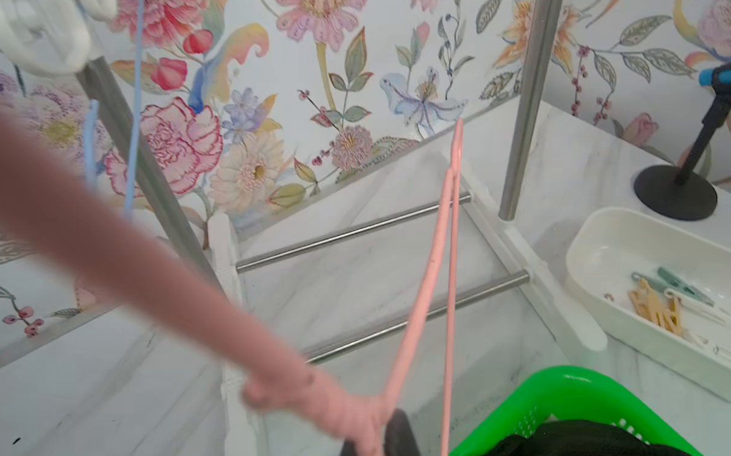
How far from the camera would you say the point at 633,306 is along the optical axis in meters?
0.517

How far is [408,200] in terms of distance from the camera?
2.245ft

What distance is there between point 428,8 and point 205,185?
1.511 ft

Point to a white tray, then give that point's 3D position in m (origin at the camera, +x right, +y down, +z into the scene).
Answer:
[688,367], at (0.353, 0.142, 0.442)

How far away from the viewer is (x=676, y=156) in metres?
0.735

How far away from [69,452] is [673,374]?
2.214ft

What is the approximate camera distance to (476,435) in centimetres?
34.8

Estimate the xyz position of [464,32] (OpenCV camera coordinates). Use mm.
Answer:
(189, -350, 755)

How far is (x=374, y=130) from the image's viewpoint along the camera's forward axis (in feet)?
2.490

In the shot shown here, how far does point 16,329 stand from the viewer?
1.903ft

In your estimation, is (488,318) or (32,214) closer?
(32,214)

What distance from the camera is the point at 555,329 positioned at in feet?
1.624

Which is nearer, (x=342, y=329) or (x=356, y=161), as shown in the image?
(x=342, y=329)

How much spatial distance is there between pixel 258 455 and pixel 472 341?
26.5cm

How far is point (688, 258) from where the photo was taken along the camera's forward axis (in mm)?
519

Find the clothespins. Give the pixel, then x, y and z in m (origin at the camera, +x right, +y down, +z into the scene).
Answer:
(658,307), at (0.364, 0.091, 0.500)

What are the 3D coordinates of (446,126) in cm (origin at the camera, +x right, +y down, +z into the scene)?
(17.6, -20.8, 86.9)

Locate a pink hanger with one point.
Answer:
[409,340]

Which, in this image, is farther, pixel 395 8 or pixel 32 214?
pixel 395 8

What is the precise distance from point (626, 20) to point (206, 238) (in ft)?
2.682
